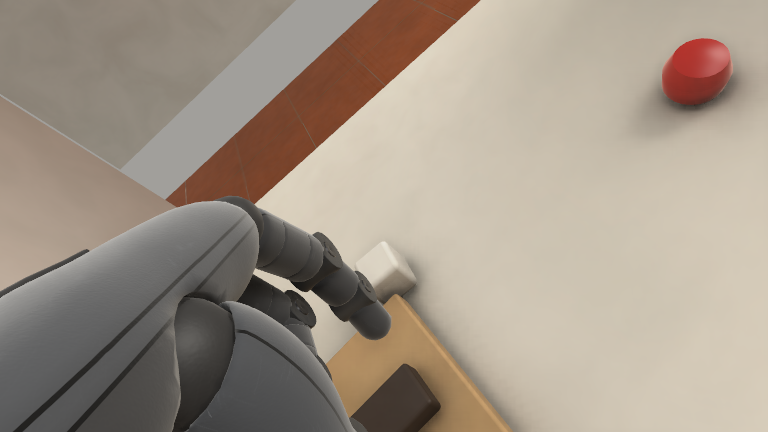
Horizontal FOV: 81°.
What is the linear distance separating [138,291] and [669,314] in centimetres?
18.5

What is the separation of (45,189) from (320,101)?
1.30 metres

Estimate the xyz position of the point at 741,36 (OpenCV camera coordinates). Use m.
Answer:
(0.178, -0.089, 0.223)

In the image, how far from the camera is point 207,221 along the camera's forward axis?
0.351ft

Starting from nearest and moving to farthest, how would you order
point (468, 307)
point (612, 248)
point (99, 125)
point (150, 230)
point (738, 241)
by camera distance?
1. point (150, 230)
2. point (738, 241)
3. point (612, 248)
4. point (468, 307)
5. point (99, 125)

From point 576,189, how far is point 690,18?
11.9 cm

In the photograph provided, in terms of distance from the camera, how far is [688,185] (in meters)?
0.20

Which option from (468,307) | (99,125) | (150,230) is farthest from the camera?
(99,125)

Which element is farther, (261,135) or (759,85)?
(261,135)

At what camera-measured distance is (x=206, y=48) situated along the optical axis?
129.18 inches

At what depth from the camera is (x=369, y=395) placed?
0.22m

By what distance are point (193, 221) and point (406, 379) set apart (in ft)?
0.42

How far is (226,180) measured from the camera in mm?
2314

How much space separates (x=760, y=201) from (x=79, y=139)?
399.5 centimetres

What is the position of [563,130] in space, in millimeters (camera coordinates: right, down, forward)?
(102, -49, 254)

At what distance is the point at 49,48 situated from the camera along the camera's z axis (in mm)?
2948

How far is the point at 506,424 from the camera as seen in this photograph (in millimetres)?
184

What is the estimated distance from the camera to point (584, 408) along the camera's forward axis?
175mm

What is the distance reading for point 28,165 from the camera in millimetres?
1113

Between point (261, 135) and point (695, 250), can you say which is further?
point (261, 135)

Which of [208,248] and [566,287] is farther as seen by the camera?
[566,287]

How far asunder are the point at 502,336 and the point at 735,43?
0.610 ft

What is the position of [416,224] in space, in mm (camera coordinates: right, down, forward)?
(20, 5, 280)
